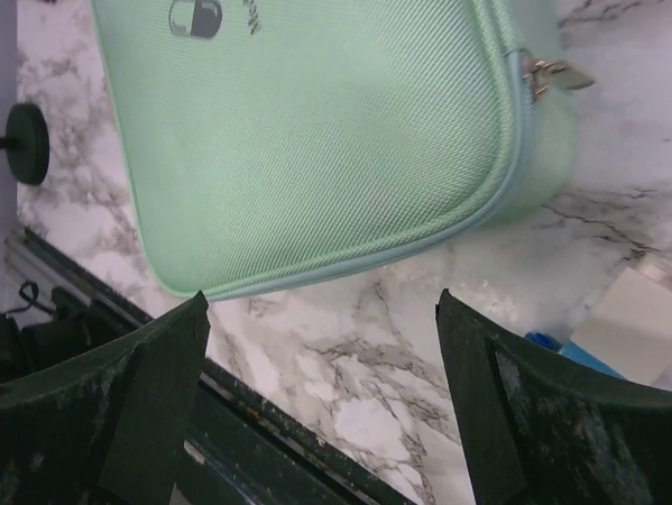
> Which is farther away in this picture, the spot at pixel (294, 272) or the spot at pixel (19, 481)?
The spot at pixel (294, 272)
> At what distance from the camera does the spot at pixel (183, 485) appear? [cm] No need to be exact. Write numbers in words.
Forty-three centimetres
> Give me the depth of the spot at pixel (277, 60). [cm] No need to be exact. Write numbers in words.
Eighteen centimetres
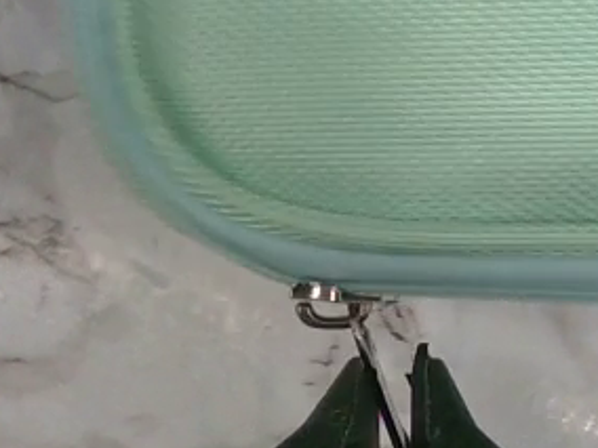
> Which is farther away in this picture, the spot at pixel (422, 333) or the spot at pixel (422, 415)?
The spot at pixel (422, 333)
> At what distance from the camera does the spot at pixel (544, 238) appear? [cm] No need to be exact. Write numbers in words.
Eleven centimetres
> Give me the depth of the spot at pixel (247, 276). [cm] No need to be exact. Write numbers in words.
Twenty-one centimetres
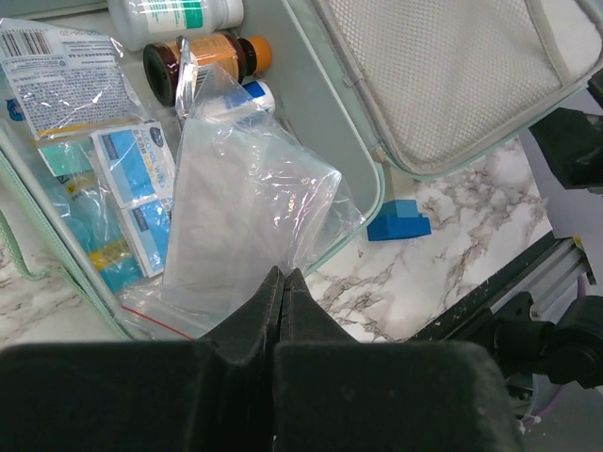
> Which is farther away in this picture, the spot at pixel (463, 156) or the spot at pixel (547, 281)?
The spot at pixel (547, 281)
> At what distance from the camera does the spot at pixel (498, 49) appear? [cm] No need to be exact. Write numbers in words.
Thirty-one centimetres
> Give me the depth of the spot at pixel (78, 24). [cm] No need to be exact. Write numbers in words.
Twenty-eight centimetres
